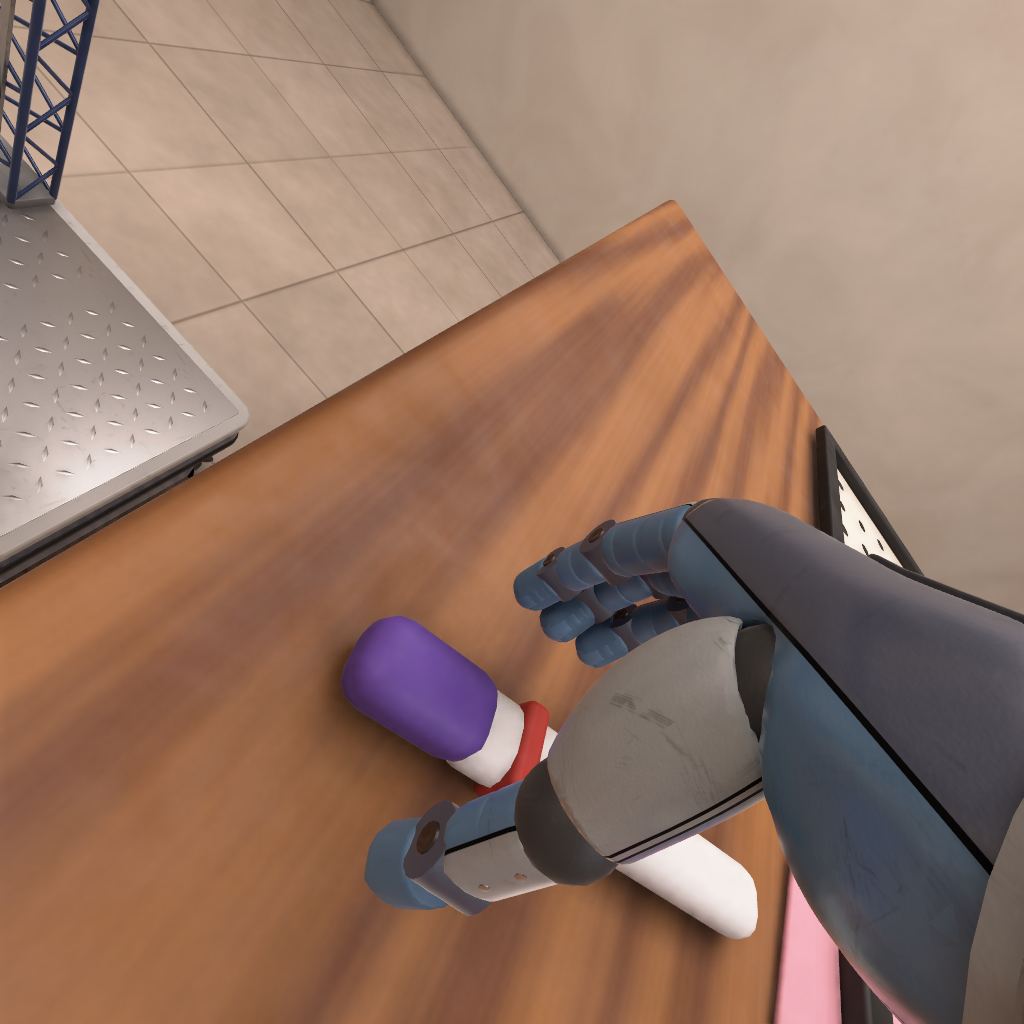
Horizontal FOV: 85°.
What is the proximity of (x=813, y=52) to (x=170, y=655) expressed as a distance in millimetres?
2320

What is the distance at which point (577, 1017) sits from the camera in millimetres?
175

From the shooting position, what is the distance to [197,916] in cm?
12.3

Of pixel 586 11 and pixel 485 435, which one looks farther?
pixel 586 11

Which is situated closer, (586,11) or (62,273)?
(62,273)

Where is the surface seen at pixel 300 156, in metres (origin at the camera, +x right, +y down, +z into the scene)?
(-0.542, -0.912, 1.426)

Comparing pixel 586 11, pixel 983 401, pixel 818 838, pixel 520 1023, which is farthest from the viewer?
pixel 983 401

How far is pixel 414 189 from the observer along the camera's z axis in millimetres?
1742

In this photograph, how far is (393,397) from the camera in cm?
23.0

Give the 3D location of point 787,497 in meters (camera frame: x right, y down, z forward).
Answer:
(0.278, -0.015, 0.560)

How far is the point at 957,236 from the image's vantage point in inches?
69.69

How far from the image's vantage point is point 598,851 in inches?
3.16

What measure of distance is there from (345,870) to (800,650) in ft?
0.447

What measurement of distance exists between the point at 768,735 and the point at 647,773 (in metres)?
0.017

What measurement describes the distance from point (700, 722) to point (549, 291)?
1.144ft

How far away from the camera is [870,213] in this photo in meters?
1.824

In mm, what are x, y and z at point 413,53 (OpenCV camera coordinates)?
(-373, -1735, 2104)

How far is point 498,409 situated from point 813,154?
6.974 feet

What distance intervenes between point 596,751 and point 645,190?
2357mm

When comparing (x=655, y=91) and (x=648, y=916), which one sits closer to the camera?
(x=648, y=916)

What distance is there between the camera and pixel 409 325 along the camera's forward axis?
1453mm

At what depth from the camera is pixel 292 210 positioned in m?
1.325

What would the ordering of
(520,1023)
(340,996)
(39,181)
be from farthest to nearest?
(39,181) > (520,1023) > (340,996)
